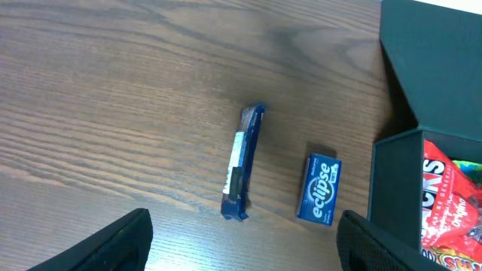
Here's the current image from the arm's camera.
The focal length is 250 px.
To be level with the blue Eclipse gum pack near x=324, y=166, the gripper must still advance 170 millimeters.
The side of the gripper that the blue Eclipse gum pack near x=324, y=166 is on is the right.
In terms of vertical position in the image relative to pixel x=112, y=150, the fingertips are further down.
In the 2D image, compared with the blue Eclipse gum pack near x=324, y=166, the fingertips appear lower.
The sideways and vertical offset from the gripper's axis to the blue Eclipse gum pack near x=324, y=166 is 96 millimeters to the right and 86 millimeters down.
